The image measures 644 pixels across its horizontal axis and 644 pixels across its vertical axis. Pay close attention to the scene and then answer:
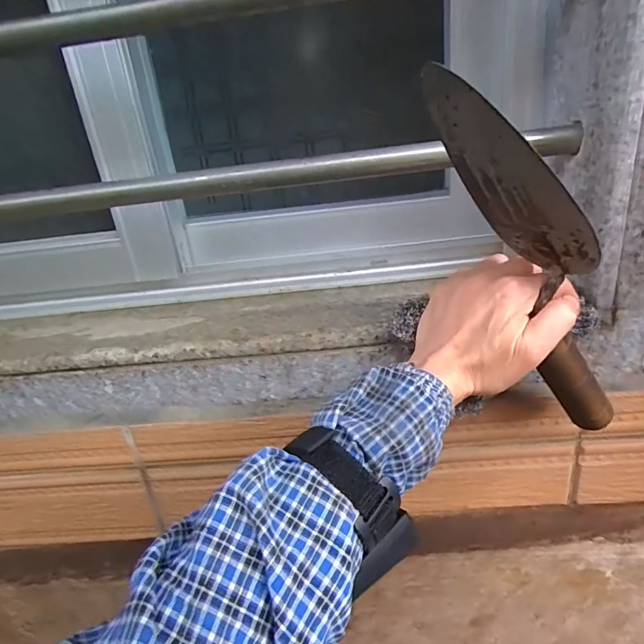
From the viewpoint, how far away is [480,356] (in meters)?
0.278

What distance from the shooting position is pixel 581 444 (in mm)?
373

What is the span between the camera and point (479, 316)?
286 mm

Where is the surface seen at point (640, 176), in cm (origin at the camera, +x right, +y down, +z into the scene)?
(21.9, -10.0, 29.2)

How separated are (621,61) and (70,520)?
607 millimetres

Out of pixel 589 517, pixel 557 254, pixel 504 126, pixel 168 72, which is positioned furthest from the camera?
pixel 168 72

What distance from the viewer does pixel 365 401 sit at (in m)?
0.267

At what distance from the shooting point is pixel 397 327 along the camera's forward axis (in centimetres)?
33.3

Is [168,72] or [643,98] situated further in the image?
[168,72]

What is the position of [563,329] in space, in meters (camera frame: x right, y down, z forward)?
(0.151, 0.005, 0.265)

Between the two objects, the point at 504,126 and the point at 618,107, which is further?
the point at 618,107

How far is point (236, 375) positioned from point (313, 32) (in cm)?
36.0

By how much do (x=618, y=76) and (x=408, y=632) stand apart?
48.2cm

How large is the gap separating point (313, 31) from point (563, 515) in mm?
528

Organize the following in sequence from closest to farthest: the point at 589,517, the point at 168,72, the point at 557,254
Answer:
the point at 557,254, the point at 589,517, the point at 168,72

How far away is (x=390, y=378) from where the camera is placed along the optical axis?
0.272m

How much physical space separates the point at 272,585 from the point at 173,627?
0.142ft

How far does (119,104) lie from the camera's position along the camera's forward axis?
0.396 metres

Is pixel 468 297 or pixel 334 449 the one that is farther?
pixel 468 297

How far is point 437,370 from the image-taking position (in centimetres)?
28.4

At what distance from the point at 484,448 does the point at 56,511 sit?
1.392 feet

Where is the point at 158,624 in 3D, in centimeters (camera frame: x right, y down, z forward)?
(-6.8, 12.7, 17.8)

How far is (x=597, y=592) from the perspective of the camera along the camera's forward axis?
0.372 meters
